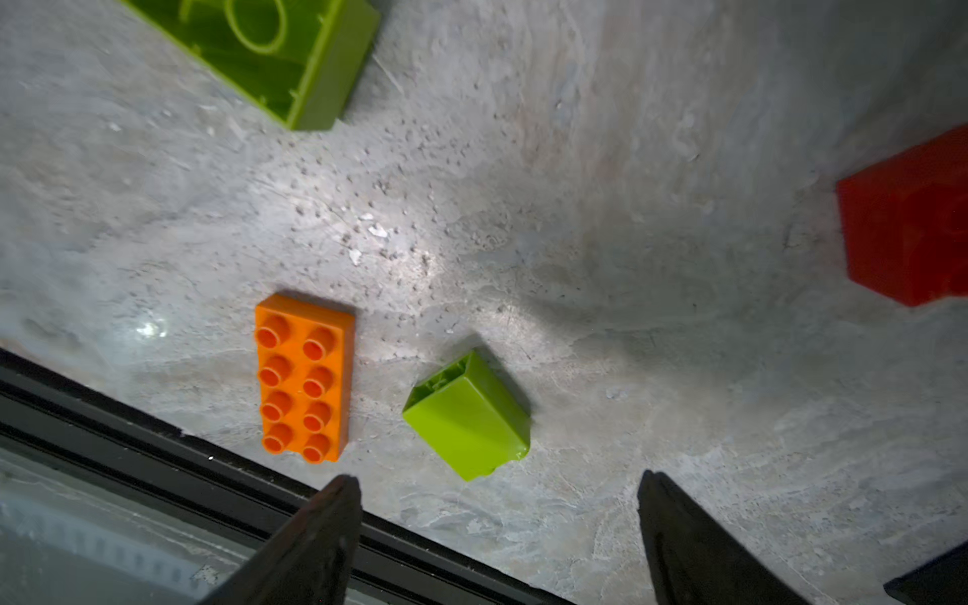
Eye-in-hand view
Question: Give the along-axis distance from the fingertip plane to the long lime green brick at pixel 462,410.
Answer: 28 millimeters

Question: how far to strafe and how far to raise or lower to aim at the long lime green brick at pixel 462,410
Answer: Left by 12 millimeters, up by 2 millimeters

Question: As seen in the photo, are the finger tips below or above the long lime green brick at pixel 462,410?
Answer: Below

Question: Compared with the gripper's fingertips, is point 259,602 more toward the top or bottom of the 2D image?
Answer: Bottom

